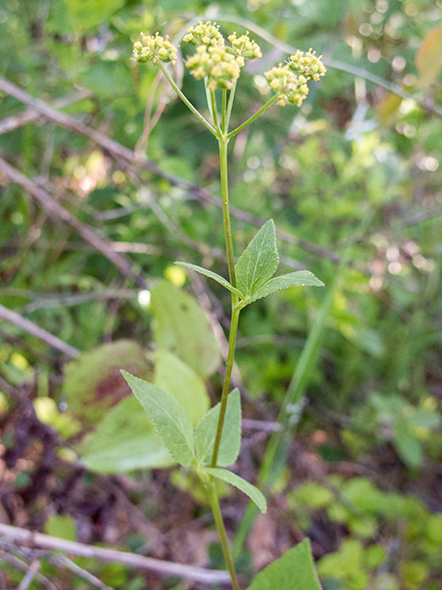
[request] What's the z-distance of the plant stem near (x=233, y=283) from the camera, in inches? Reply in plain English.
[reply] The distance between the lens and the plant stem near (x=233, y=283) is 11.3 inches.
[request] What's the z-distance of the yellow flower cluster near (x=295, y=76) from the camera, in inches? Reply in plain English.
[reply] The distance between the lens and the yellow flower cluster near (x=295, y=76) is 11.1 inches.
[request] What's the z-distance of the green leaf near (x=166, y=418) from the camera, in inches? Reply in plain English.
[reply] The distance between the lens and the green leaf near (x=166, y=418) is 11.9 inches.
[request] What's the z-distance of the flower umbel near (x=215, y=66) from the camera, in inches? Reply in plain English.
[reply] The distance between the lens and the flower umbel near (x=215, y=66) is 10.2 inches.
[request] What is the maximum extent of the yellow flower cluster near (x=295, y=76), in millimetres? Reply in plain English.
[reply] Based on the photo, the length of the yellow flower cluster near (x=295, y=76) is estimated at 27 millimetres.
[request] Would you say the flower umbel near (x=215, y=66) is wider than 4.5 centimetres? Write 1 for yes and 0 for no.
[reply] 0
